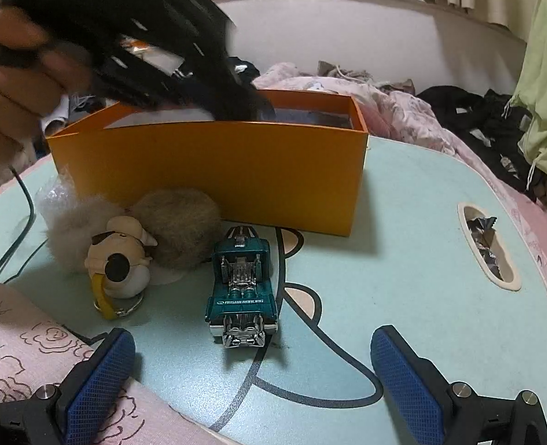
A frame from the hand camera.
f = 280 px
i need the depth for the mint table near (413, 259)
No need to be exact. Say it as you would aloud. -> Sixteen centimetres
Where in the image can you see the orange box? -> (215, 176)
I need to know: is the dog keychain over 30 centimetres from the camera? -> Nope
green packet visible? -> Nope
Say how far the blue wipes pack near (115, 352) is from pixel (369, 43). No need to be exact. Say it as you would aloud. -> Can't see any blue wipes pack
